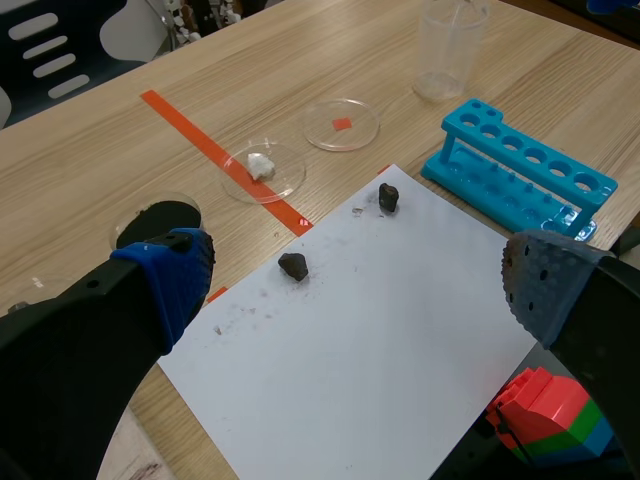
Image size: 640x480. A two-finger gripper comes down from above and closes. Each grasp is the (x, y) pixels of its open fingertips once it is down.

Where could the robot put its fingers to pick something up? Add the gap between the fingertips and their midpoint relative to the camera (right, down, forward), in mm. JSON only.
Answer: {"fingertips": [[366, 198], [408, 204]], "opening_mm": 41, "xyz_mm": [64, -45, 390]}

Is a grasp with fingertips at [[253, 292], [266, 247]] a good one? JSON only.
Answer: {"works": false, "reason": "misses"}

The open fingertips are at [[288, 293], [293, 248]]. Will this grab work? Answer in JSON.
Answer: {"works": true}

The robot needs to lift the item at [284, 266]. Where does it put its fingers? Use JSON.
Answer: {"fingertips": [[292, 290], [295, 251]]}

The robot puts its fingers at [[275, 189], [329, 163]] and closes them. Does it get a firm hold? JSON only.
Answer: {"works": false, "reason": "misses"}

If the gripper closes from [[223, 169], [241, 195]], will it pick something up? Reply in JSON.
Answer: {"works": false, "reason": "misses"}

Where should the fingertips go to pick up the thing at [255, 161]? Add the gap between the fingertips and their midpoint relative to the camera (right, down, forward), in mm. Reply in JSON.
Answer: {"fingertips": [[239, 172], [283, 164]], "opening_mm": 48, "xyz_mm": [-67, -85, 425]}

